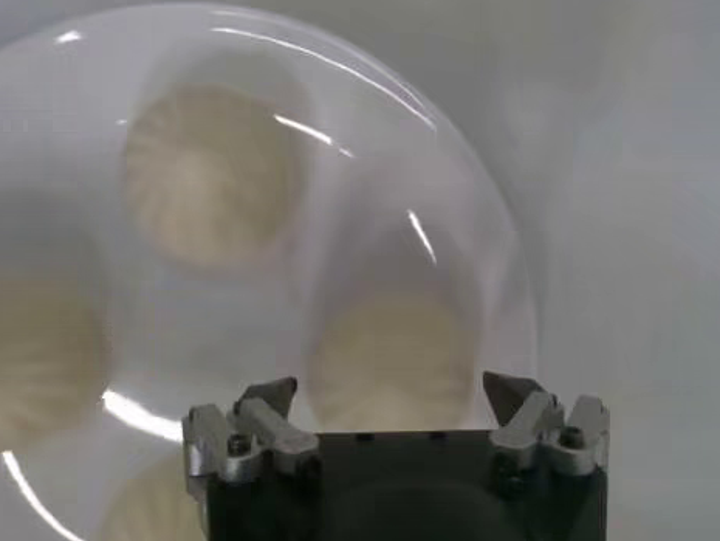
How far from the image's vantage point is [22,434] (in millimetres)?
244

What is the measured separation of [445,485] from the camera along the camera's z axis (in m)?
0.132

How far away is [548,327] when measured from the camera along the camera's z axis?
27.1 centimetres

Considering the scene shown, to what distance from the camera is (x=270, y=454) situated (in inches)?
5.85

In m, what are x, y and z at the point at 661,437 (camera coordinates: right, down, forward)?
(0.167, 0.092, 0.275)

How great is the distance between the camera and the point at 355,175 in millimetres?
262

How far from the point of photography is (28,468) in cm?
24.5

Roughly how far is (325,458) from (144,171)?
176 mm

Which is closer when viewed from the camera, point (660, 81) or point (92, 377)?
point (92, 377)

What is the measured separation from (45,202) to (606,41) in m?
0.304

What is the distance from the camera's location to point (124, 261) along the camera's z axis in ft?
0.832

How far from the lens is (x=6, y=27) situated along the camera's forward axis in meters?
0.260

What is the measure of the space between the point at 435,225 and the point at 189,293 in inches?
5.02

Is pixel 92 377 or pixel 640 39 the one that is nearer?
pixel 92 377

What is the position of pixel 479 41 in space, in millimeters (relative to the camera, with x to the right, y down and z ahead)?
(65, -124, 276)

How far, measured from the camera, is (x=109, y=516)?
0.248 m

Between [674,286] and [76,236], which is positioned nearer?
[76,236]

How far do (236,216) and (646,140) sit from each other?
0.228m

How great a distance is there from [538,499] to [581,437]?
0.084 ft

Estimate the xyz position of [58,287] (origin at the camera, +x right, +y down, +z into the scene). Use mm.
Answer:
(-144, 8, 249)

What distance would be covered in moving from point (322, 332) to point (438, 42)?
166 millimetres
